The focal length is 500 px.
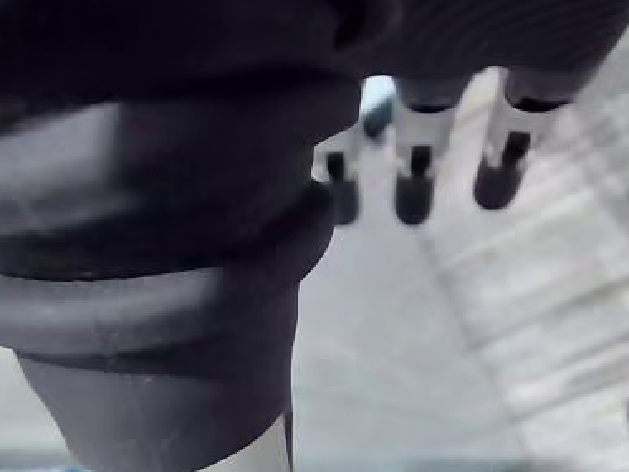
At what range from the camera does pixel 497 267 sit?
0.67m

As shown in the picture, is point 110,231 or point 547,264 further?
point 547,264

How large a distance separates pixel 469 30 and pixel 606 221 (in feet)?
2.07

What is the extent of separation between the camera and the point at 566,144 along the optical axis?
2.166 ft

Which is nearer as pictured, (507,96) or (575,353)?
(507,96)

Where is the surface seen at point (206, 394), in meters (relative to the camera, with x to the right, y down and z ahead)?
(-0.014, 0.022, 0.069)

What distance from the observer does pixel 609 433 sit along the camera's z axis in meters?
0.54

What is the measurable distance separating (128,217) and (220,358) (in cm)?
2.4

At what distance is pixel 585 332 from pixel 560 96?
564 millimetres

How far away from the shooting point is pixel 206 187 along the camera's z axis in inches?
2.18

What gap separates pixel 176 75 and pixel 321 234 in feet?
0.10

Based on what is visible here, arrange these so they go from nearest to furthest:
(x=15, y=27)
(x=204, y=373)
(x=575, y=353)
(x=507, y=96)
(x=15, y=27), (x=204, y=373), (x=507, y=96), (x=575, y=353)

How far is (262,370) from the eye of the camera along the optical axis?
0.07 metres

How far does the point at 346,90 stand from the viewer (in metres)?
0.07

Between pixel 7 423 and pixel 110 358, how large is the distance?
126mm

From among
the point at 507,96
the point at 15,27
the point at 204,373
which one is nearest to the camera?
the point at 15,27

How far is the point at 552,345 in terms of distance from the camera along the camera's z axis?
59.8cm

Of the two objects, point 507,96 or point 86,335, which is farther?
point 507,96

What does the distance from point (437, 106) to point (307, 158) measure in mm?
74

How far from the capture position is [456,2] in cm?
7.1

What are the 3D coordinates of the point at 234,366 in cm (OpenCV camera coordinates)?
(-1.1, 1.8, 6.9)

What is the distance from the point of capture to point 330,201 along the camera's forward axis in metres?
0.07

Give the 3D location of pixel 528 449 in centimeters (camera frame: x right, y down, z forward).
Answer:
(25.9, 25.9, 57.8)
